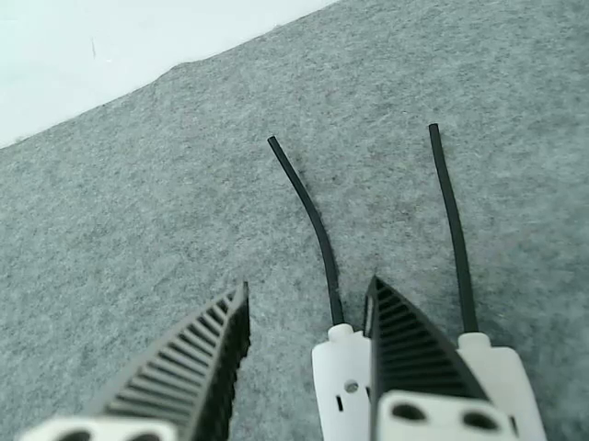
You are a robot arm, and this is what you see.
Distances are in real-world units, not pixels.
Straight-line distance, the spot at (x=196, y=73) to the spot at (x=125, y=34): 7.2 centimeters.
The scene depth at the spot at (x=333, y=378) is 16.5 centimeters.
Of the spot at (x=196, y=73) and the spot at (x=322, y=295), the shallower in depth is the spot at (x=322, y=295).
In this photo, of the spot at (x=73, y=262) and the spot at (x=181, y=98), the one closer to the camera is the spot at (x=73, y=262).
